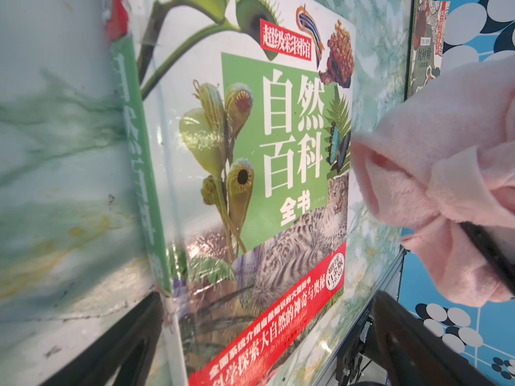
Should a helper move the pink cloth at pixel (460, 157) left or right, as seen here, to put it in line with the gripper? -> left
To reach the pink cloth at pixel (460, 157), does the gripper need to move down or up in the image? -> up
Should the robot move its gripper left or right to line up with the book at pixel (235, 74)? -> left
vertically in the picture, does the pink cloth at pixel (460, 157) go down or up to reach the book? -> up
